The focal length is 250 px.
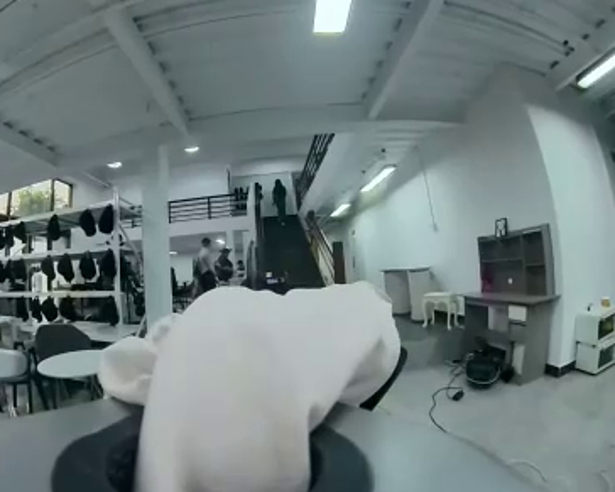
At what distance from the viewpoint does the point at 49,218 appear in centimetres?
168.9

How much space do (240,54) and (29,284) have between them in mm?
3130

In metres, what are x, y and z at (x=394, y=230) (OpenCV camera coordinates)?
(1.653, -0.286, 5.000)

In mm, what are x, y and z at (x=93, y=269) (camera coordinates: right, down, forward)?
(-1899, 213, 1764)

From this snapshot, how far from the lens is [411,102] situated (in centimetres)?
284.7

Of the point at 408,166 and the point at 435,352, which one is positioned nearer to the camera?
the point at 435,352

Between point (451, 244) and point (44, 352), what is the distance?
180.55 inches

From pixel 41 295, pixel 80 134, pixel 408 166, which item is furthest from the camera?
pixel 408 166

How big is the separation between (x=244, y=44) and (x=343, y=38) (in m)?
0.811

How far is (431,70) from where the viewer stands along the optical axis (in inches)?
90.74

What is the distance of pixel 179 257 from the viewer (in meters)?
7.031

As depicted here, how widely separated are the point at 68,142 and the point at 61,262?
5.642 feet

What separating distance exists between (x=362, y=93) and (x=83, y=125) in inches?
123.83

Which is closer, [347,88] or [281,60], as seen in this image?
[281,60]

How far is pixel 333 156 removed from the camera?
14.323 ft

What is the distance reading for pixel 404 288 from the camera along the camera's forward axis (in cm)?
430.5

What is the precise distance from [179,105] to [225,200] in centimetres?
604.3

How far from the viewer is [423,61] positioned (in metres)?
2.187

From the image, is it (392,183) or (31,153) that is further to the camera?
(392,183)

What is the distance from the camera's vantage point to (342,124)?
2794 mm

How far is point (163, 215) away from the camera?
93.60 inches

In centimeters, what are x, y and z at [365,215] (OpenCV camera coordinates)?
(135.4, -69.6, 610.2)

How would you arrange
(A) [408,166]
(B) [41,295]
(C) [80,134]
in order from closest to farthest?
(B) [41,295] → (C) [80,134] → (A) [408,166]
